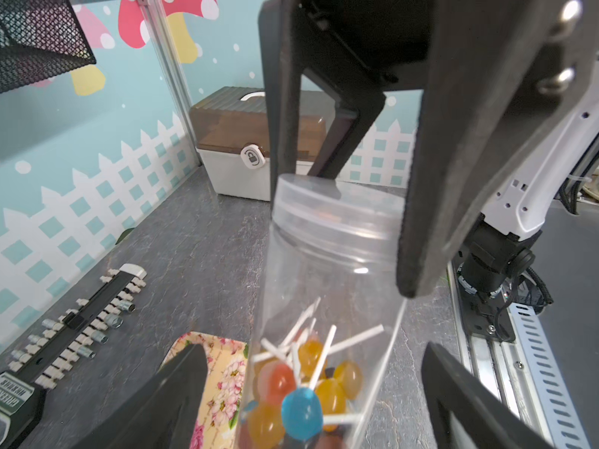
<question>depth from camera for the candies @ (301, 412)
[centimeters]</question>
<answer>The candies @ (301, 412) has a depth from the camera of 9.1 cm.</answer>
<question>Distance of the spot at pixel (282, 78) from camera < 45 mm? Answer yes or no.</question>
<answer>no</answer>
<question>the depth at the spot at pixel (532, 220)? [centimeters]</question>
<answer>The camera sees the spot at pixel (532, 220) at a depth of 31.4 cm.</answer>
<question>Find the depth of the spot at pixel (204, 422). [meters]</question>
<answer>The spot at pixel (204, 422) lies at roughly 0.338 m from the camera.</answer>
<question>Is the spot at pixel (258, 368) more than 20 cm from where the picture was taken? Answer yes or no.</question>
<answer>no</answer>
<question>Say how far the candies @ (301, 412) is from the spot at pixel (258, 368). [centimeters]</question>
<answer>The distance from the candies @ (301, 412) to the spot at pixel (258, 368) is 2.1 cm.</answer>
